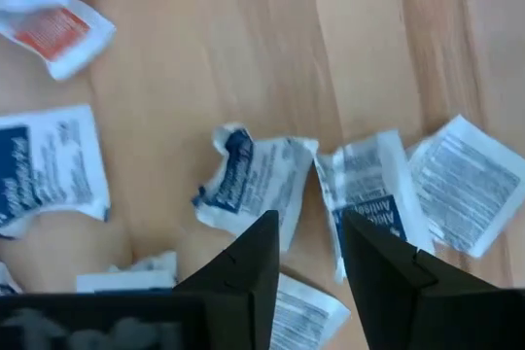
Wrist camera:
pre-approach end effector alignment for the blue-printed packet at x=41, y=173: left: 4.0 in; up: 0.5 in
the blue-printed packet at x=41, y=173 offset from the gripper tips along pointing direction: 0.5 in
